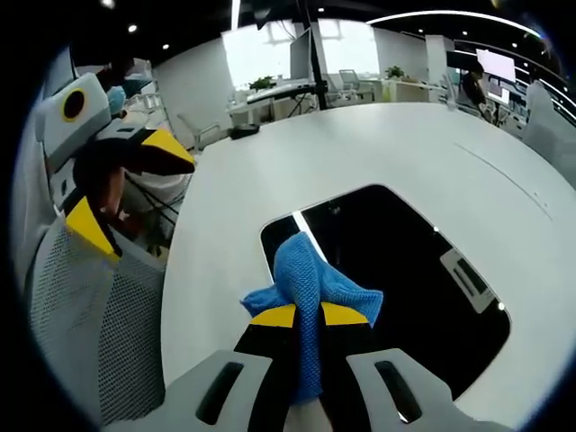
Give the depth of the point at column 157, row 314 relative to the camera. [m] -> 0.153m
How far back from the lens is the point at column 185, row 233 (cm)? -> 23.2cm
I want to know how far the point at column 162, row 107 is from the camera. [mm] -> 2393mm
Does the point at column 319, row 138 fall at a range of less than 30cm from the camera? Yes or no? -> no
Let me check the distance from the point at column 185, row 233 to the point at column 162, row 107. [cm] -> 386.7cm
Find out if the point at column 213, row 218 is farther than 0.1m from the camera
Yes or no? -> yes
